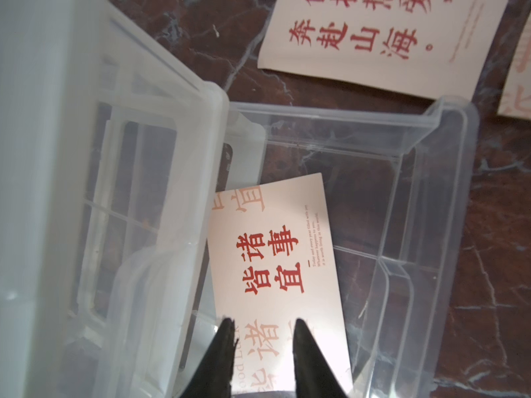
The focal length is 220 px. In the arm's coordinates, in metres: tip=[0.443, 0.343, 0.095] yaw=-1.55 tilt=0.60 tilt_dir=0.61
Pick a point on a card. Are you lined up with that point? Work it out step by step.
Card: pixel (272, 260)
Where the gripper would land if lowered straight down: (298, 277)
Error right in the picture ≈ -0.019 m
Error up in the picture ≈ 0.010 m
Picture right, in the arm's axes = (cos(yaw), sin(yaw)) = (cos(-1.55), sin(-1.55)) = (0.021, -1.000)
Picture up, in the arm's axes = (-sin(yaw), cos(yaw)) = (1.000, 0.021)
Move = error right × picture right + error up × picture up = -0.019 × (0.021, -1.000) + 0.010 × (1.000, 0.021) = (0.010, 0.019) m
Goal = tip + move = (0.443, 0.343) + (0.010, 0.019) = (0.453, 0.362) m
Length of the move = √(0.010² + 0.019²) = 0.021 m
Lined up (within 0.02 m)? 0.021 ≥ 0.02, so no
